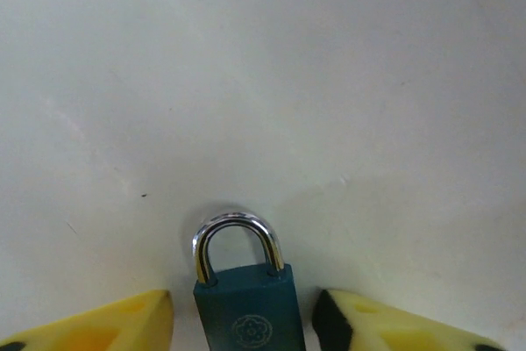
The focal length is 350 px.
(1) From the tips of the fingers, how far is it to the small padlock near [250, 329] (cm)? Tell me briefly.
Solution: 1.0 centimeters away.
